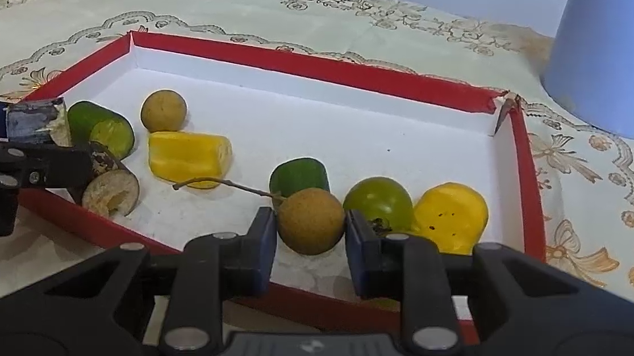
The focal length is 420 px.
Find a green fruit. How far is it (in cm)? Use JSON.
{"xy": [385, 204], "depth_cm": 19.3}
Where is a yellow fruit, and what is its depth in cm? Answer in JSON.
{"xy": [451, 214], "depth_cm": 19.6}
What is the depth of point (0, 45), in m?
0.393
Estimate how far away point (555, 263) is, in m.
0.194
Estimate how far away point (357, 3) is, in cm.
57.4
